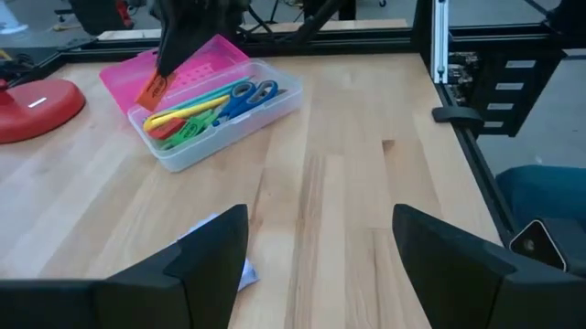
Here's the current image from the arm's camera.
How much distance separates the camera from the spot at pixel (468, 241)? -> Around 7 cm.
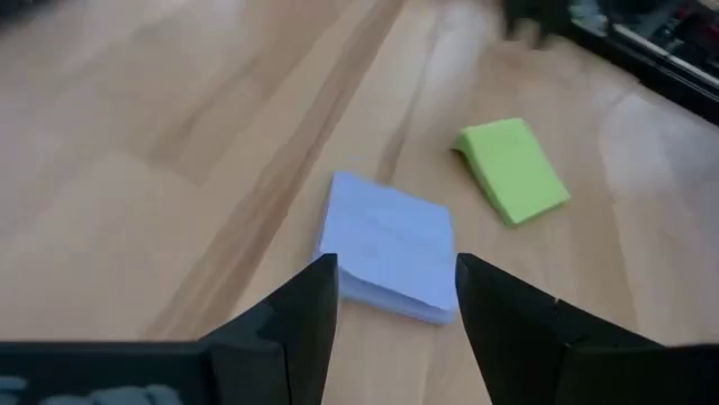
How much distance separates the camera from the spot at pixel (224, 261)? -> Around 17 cm.
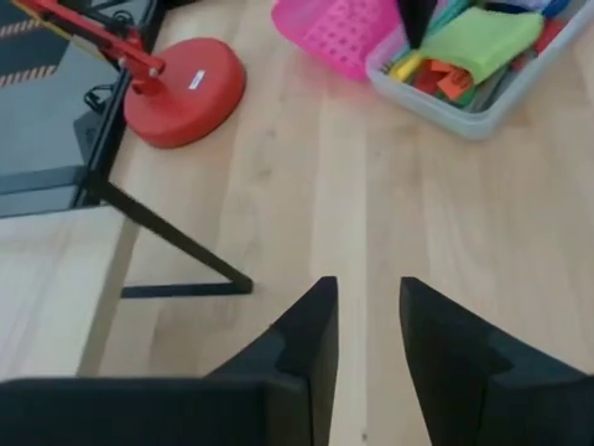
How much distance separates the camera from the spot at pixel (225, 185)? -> Around 40 cm.
